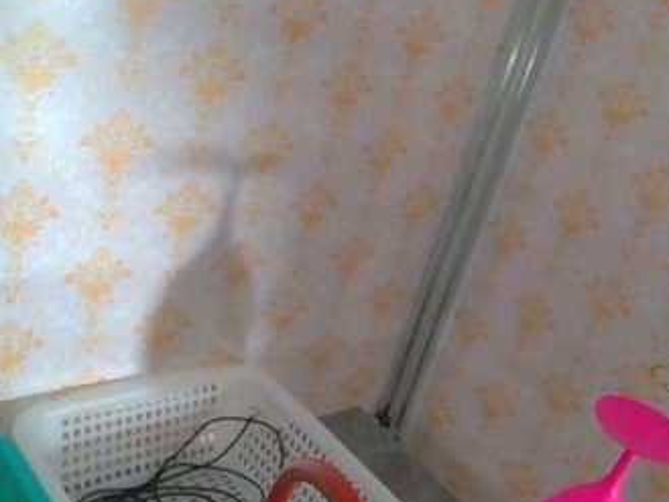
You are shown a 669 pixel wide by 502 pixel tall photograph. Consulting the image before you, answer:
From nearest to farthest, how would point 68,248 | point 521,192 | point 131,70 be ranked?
point 131,70 < point 68,248 < point 521,192

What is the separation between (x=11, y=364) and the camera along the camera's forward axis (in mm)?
694

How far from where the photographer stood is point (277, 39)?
2.271 feet

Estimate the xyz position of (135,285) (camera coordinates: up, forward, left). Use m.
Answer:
(-0.032, 0.729, 0.178)

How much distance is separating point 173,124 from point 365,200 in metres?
0.245

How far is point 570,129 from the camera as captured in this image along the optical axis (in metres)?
0.829

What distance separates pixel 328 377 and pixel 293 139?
0.331 meters

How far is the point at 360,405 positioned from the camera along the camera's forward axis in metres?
1.028

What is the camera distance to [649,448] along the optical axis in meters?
0.517

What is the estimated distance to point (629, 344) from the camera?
2.590 feet

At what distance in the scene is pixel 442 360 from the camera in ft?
3.261

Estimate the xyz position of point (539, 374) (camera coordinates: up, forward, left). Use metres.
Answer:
(-0.139, 0.878, -0.231)

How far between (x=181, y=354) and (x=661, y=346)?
0.475 m

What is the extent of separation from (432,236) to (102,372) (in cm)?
40.3

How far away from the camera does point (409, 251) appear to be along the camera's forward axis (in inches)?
36.74

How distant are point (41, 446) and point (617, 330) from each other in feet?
1.838

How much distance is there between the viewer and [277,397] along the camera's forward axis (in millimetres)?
811

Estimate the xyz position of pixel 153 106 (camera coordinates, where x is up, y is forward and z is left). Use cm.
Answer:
(11.4, 65.6, 14.3)

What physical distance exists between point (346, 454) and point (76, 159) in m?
0.355

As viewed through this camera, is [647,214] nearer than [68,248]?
No

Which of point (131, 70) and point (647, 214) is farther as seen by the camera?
point (647, 214)

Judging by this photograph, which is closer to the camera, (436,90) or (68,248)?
(68,248)

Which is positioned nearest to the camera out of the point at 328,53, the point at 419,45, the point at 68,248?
the point at 68,248
